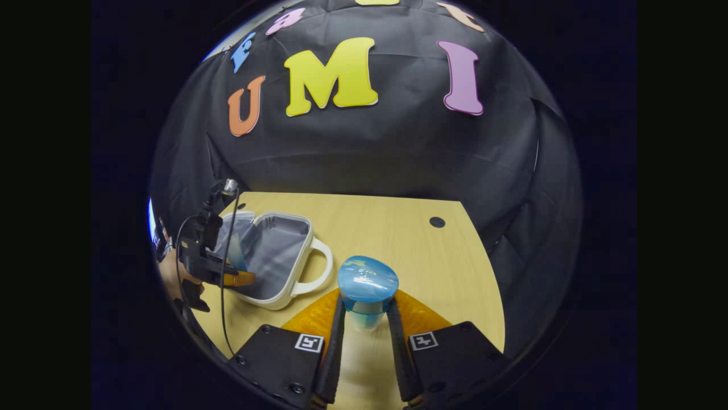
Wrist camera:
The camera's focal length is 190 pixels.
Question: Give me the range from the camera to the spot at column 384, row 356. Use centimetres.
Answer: 25.4 centimetres

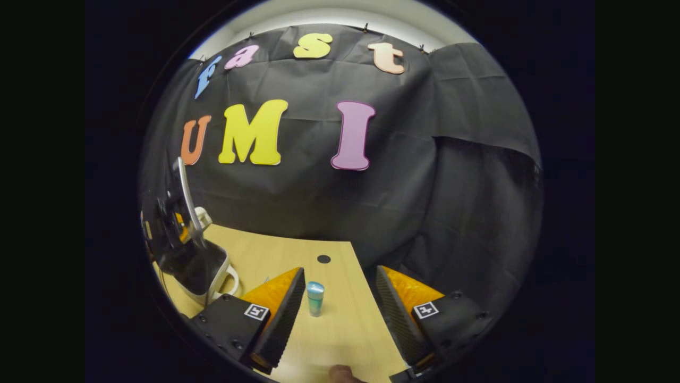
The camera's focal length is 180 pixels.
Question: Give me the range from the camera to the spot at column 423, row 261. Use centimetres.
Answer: 83.7 centimetres

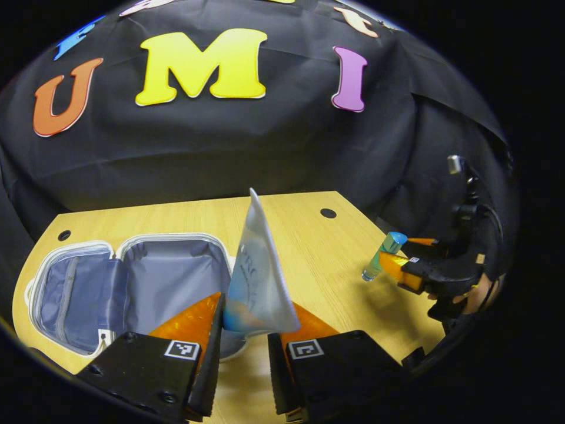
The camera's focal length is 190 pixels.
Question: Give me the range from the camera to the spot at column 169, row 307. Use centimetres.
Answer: 23.3 centimetres

